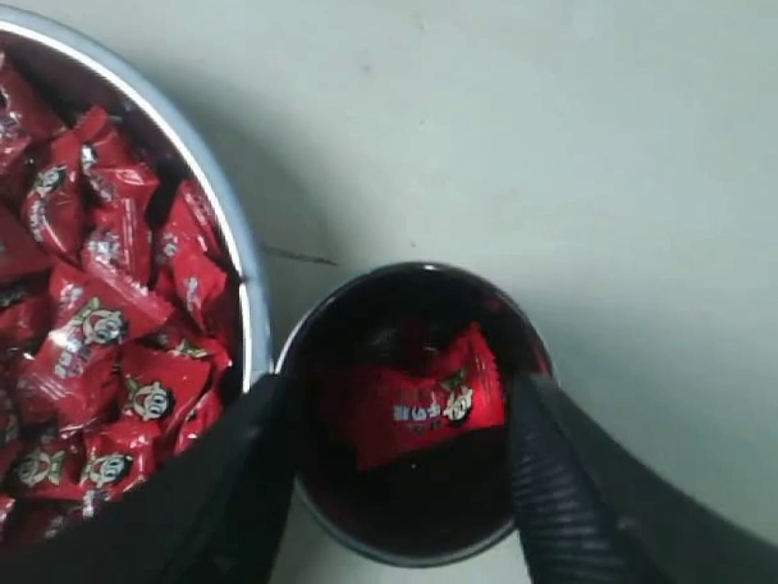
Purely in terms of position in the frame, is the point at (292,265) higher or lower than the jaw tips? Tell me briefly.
The point at (292,265) is higher in the frame.
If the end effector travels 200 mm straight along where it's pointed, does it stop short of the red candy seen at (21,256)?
No.
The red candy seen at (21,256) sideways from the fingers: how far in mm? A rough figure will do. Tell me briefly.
Roughly 122 mm to the left.
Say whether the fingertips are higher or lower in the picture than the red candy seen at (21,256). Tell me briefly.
In the picture, the fingertips appear lower than the red candy seen at (21,256).
